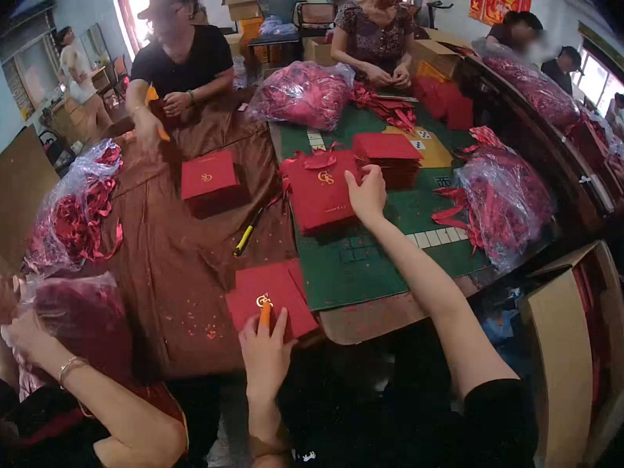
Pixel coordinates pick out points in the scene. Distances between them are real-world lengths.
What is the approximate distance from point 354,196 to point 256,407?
1.371ft

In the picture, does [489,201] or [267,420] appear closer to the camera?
[267,420]

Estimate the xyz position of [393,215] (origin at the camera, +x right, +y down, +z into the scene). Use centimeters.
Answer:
(19.0, -4.2, 53.9)

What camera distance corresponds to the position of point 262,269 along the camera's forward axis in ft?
1.588

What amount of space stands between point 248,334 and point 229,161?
430 mm

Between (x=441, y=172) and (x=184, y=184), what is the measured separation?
2.333 ft

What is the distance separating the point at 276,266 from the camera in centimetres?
48.3

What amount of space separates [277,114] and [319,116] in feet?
0.450

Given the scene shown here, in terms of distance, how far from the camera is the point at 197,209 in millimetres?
563

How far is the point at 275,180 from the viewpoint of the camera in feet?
1.977

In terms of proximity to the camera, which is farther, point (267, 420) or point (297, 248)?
point (297, 248)

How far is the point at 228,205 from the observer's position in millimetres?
565

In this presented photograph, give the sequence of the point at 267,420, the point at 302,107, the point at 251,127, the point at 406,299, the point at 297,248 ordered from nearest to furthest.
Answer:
1. the point at 267,420
2. the point at 406,299
3. the point at 297,248
4. the point at 302,107
5. the point at 251,127

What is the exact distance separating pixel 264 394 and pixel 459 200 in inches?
24.67

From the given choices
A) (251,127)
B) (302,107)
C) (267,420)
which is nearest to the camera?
(267,420)

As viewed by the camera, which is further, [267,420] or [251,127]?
[251,127]

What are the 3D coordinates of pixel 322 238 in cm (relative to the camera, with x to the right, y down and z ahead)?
(2.2, 0.8, 50.0)

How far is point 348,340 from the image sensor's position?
0.402m

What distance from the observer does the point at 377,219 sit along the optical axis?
424 millimetres

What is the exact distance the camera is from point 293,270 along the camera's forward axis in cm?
47.0

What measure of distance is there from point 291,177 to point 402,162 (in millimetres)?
309

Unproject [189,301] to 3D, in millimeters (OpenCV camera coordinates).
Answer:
(-256, 142, 442)

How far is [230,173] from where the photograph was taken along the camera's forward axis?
0.548 metres
